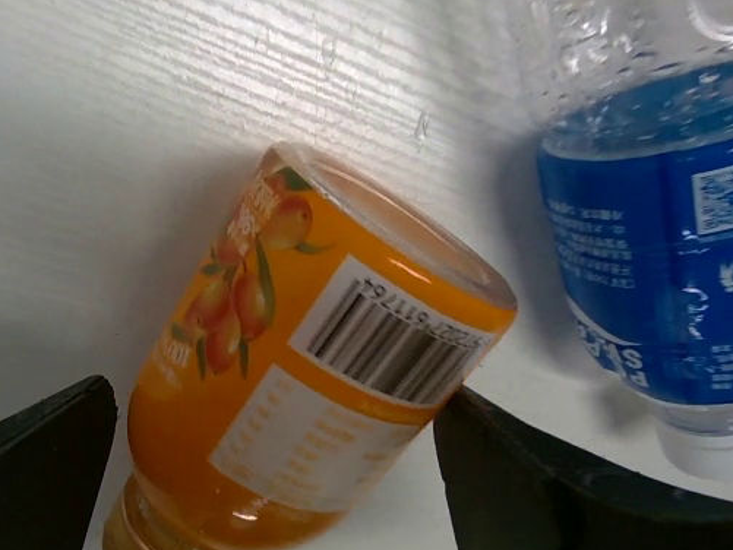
The blue label at (x=662, y=233) lands on which side, right or left, if the image is flipped top-to-bottom?
a) right b) left
=> a)
Would an arrow drawn from the gripper pointing away from the blue label at (x=662, y=233) aim to the left or right?
a) right b) left
=> b)
